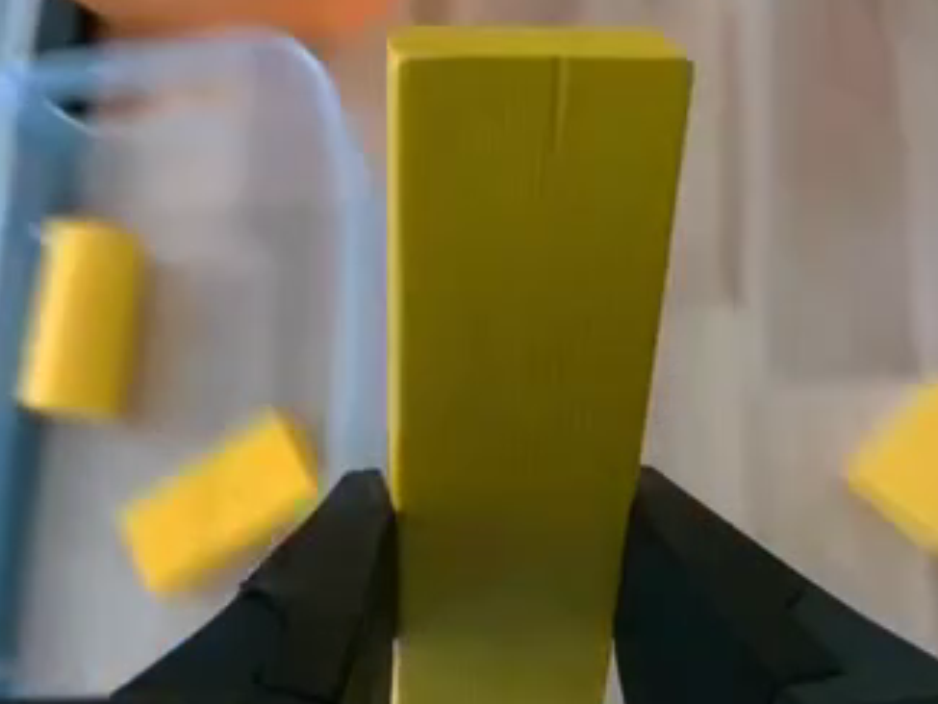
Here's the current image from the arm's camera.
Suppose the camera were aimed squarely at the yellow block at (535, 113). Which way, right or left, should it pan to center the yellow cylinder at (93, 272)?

Left

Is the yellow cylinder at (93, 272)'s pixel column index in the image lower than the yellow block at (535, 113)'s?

Yes

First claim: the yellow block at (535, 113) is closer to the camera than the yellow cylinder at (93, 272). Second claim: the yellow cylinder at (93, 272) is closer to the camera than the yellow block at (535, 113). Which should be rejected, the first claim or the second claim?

The second claim

